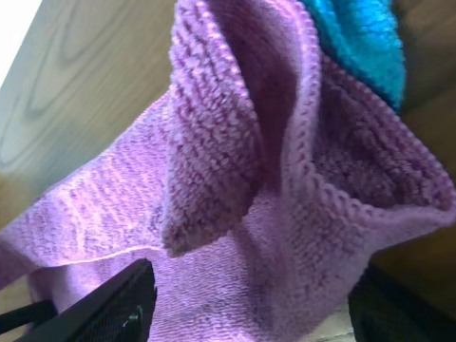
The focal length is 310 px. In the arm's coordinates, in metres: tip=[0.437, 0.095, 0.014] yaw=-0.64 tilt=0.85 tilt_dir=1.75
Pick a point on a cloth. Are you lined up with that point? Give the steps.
Cloth: at (356, 23)
Where the gripper would land if lowered straight down: (277, 273)
Gap right in the picture ≈ 0.034 m
Gap up in the picture ≈ 0.074 m
Picture right, in the arm's axes = (cos(yaw), sin(yaw)) = (cos(-0.64), sin(-0.64)) = (0.802, -0.597)
Picture up, in the arm's axes = (-sin(yaw), cos(yaw)) = (0.597, 0.802)
Move = gap right * picture right + gap up * picture up = 0.034 * (0.802, -0.597) + 0.074 * (0.597, 0.802) = (0.071, 0.039) m
Goal = tip + move = (0.437, 0.095) + (0.071, 0.039) = (0.508, 0.134) m
Length of the move = sqrt(0.071^2 + 0.039^2) = 0.081 m
Lined up (within 0.02 m)? 0.081 >= 0.02, so no
